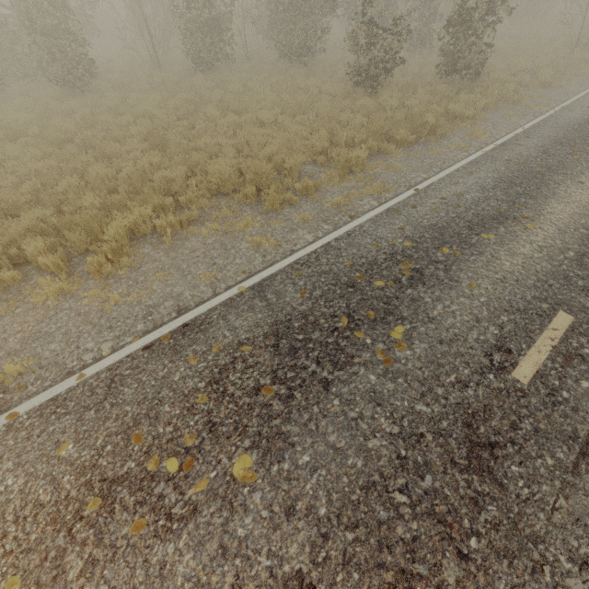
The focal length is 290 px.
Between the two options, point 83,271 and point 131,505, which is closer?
point 131,505

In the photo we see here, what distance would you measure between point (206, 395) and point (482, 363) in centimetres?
338

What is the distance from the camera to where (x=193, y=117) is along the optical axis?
36.8 ft

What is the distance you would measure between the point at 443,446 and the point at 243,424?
2084 millimetres

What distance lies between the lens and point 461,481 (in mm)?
2766

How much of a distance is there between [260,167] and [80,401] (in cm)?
583

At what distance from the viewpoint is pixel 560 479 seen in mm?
2752

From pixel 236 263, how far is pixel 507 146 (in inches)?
333

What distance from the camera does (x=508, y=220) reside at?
5707 mm

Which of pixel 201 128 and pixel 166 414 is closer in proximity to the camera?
pixel 166 414

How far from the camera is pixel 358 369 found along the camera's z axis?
11.9 feet

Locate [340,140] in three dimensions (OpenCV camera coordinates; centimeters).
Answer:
(144, -478, 913)

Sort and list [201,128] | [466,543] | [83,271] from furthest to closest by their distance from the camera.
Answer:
[201,128]
[83,271]
[466,543]

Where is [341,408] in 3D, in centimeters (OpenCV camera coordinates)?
(53, 128, 330)

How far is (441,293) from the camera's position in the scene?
4.45 m

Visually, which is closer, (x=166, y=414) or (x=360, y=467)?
(x=360, y=467)

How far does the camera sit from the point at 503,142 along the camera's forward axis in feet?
28.3

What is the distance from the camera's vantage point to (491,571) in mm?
2346

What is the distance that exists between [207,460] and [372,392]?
1.92 metres

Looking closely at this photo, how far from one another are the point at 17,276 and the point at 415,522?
23.1 feet

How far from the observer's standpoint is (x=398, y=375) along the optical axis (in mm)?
3551

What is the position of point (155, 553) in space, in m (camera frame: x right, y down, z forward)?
(-1.18, 2.21, 2.51)

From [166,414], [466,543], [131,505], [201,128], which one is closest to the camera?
[466,543]
